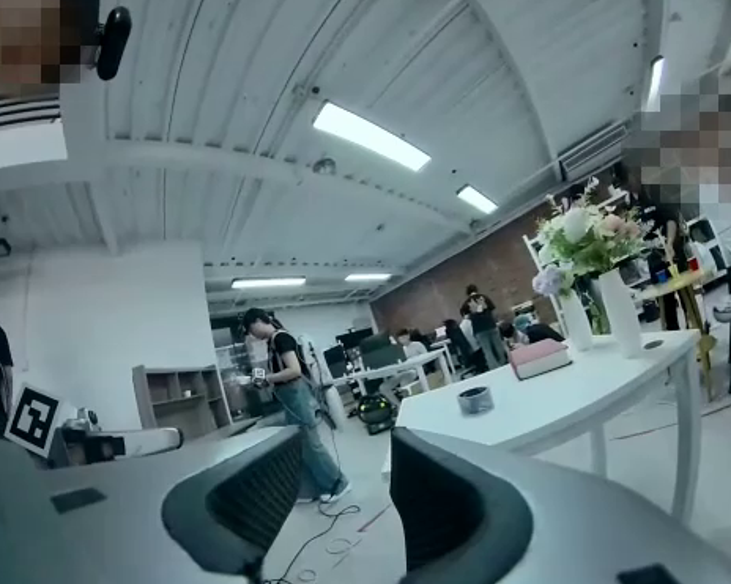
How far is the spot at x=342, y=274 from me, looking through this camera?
464.4 cm
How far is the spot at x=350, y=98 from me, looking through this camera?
168.0 cm
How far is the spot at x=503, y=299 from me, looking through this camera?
432.2 cm
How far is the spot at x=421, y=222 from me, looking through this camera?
418.3 cm
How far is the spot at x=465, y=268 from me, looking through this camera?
481.6 cm
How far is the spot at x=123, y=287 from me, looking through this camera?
172.5 cm
